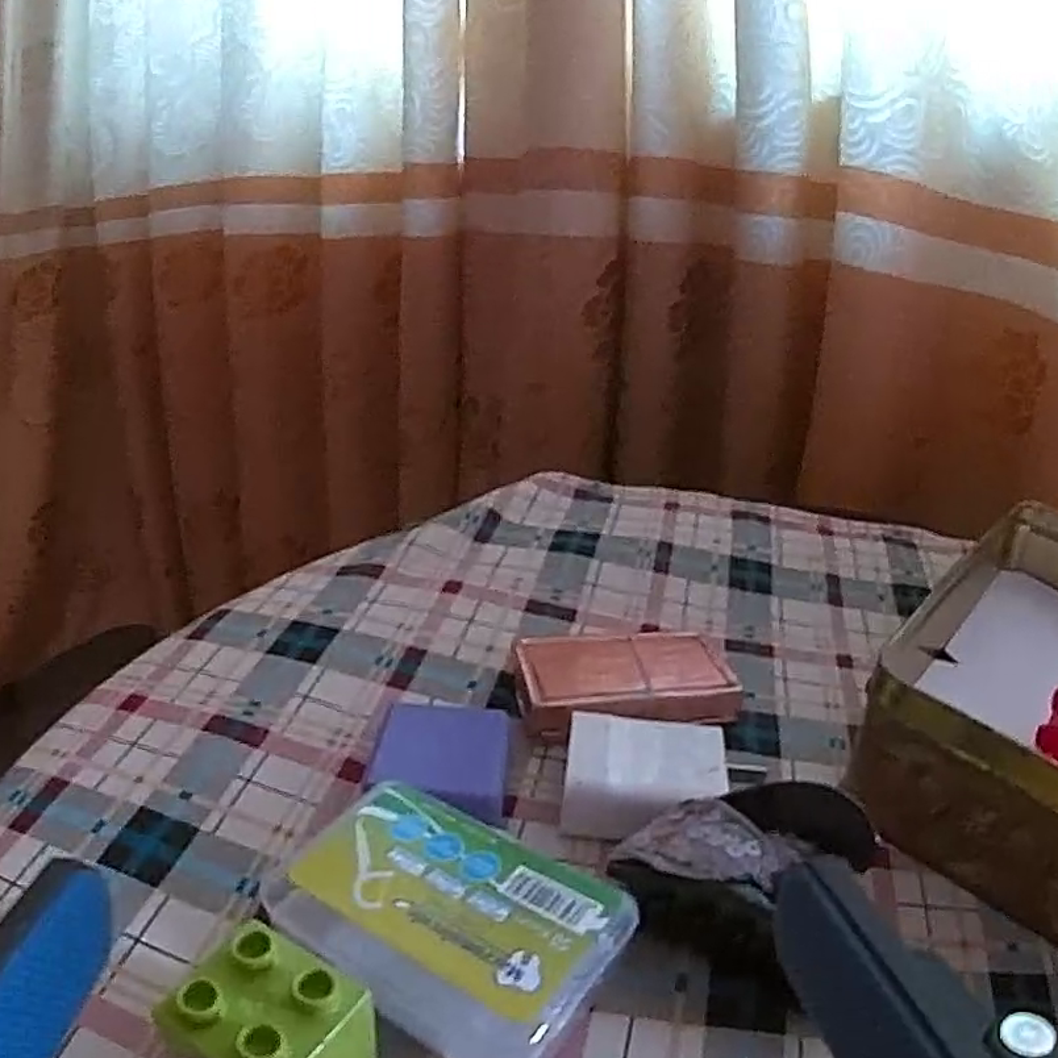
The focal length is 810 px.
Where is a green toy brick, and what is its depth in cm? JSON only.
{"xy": [270, 1020], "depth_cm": 13.5}
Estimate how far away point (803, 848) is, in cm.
17.6
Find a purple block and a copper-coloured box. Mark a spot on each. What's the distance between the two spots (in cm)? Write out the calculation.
Purple block: pixel (445, 757), depth ≈ 22.9 cm
Copper-coloured box: pixel (629, 678), depth ≈ 26.2 cm
Difference across the image ≈ 6.5 cm
Depth difference = 26.2 − 22.9 = 3.3 cm
Distance = √(difference across the image² + depth difference²) = √(6.5² + 3.3²) = 7.3 cm
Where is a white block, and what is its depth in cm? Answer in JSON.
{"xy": [642, 777], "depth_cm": 21.6}
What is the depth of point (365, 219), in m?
0.67
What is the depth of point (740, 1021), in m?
0.17
